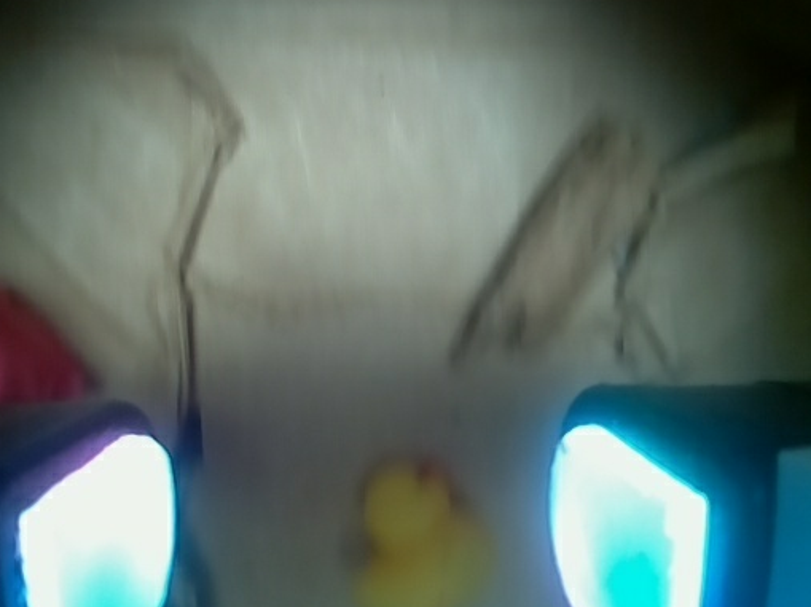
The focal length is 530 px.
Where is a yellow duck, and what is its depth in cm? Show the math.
Location: (429, 566)
Edge pixels: (368, 542), (489, 542)
Apparent span = 489 − 368 = 121 px
Real span ≈ 3.0 cm
Depth = focal length × real span ÷ apparent span = 530 × 3.0 ÷ 121 = 13.1 cm
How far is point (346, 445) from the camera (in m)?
0.12
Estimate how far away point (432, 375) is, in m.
0.12
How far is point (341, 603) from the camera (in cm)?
12.5
